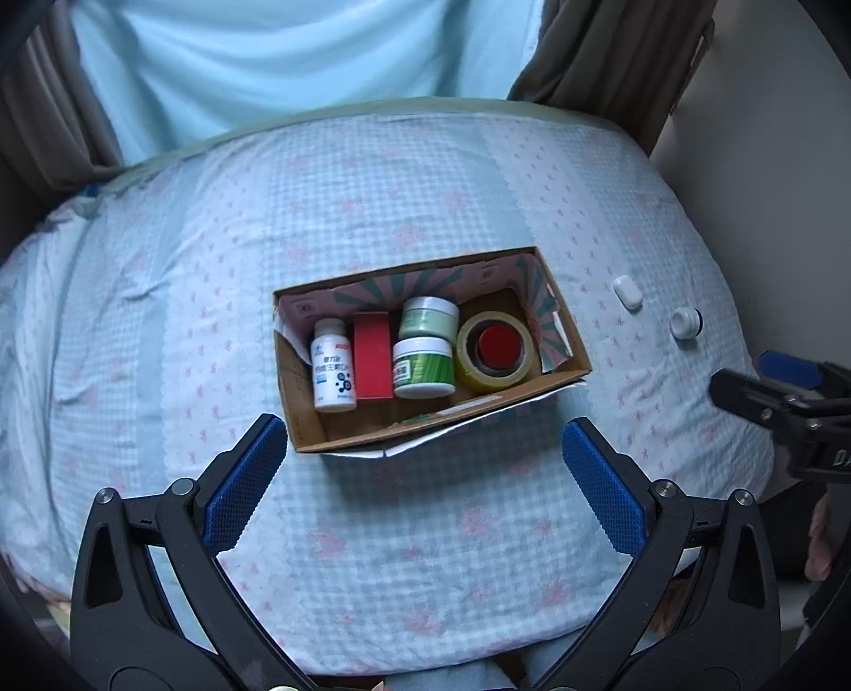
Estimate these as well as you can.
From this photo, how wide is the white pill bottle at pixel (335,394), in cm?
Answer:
4.5 cm
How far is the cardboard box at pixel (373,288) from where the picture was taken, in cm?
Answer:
35.9 cm
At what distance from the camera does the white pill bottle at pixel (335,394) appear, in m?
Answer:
0.331 m
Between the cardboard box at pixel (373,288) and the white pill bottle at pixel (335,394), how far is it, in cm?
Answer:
12.3 cm
